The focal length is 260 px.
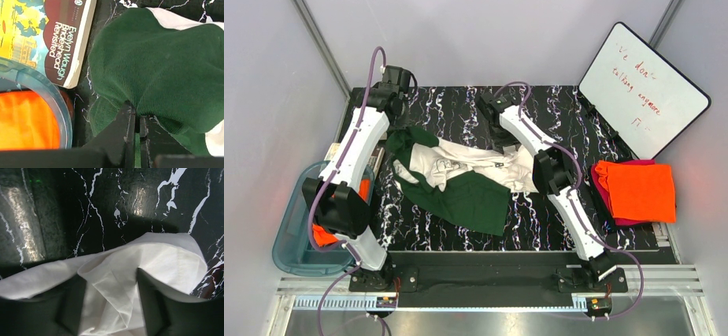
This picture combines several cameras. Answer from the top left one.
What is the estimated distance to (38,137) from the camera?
0.381 m

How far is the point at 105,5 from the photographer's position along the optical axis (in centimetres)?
35.4

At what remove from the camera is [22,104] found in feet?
1.279

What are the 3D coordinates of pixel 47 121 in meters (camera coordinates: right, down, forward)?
(-0.090, 0.052, 0.378)

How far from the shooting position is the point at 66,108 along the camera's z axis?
322mm

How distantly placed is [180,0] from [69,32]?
0.153 metres

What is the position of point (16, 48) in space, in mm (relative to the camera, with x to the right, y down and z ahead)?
(-133, -50, 378)

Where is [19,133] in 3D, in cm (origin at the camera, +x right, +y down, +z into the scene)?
(-13.2, 7.2, 39.3)

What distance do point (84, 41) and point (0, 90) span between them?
0.170 metres

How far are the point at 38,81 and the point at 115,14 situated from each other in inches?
5.32

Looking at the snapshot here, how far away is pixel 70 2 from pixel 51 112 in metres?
0.154

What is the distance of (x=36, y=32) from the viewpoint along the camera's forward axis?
36.4 centimetres

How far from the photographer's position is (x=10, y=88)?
424 mm

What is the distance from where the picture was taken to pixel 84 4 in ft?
1.110

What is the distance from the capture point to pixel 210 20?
0.318 metres

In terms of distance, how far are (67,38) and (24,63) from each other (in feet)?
0.251

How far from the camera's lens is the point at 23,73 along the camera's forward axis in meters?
0.318
